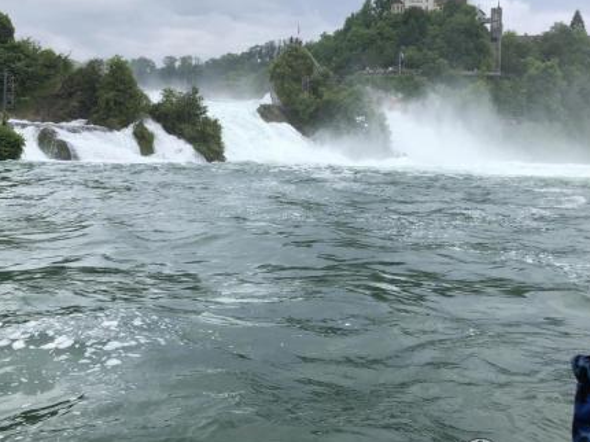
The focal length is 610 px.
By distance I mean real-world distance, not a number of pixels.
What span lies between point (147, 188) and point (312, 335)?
11.0 m

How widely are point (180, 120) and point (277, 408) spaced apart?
2984 centimetres

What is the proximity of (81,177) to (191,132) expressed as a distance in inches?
573

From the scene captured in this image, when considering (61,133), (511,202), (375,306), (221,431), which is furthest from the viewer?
(61,133)

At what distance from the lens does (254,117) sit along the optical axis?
38.4 meters

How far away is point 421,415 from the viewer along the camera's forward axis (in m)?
3.45

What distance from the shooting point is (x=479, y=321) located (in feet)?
17.2

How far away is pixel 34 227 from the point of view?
9.00 m

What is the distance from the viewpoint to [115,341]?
436cm

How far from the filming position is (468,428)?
3.32 metres

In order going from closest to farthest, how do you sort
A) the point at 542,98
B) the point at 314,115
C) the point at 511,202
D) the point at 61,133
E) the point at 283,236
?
the point at 283,236, the point at 511,202, the point at 61,133, the point at 314,115, the point at 542,98

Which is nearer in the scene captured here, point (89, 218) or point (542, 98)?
point (89, 218)

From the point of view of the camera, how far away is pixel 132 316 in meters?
4.91

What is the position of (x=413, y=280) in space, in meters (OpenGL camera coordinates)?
(1.25, -0.62, -6.62)

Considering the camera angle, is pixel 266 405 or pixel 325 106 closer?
pixel 266 405

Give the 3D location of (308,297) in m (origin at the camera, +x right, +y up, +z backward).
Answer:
(0.12, -0.71, -5.82)

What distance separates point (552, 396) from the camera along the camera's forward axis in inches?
148

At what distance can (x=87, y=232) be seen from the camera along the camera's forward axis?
872 centimetres

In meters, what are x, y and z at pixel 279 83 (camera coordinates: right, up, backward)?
(-1.26, 10.99, -48.27)

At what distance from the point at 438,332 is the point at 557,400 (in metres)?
1.25

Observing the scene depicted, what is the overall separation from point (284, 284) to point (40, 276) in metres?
2.46

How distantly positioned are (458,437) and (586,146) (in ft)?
245

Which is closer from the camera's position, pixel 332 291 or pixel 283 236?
pixel 332 291
